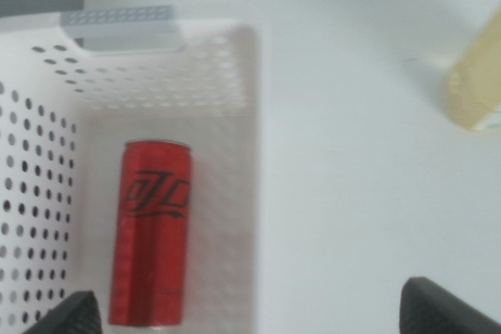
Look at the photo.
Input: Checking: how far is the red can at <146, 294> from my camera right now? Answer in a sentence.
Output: The distance between the lens and the red can at <146, 294> is 34.1 cm.
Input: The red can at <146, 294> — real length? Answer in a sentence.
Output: The maximum extent of the red can at <146, 294> is roughly 13.2 cm.
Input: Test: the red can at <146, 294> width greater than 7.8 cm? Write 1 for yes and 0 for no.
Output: 0
